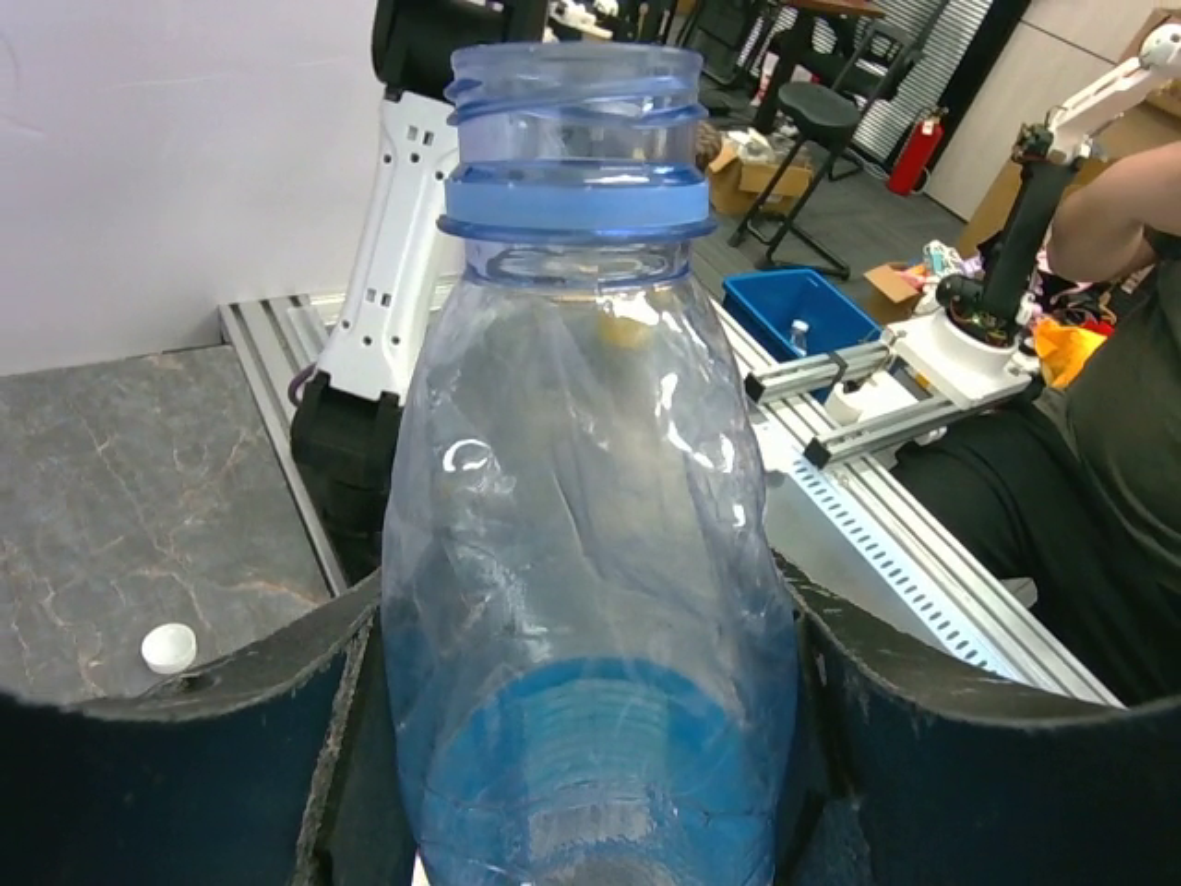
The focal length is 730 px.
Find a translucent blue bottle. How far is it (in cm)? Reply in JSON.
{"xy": [587, 608], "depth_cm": 8.4}
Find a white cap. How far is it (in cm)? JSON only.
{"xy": [170, 645], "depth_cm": 47.7}
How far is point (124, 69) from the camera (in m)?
0.558
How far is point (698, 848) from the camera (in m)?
0.087
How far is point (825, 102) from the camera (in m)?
2.518
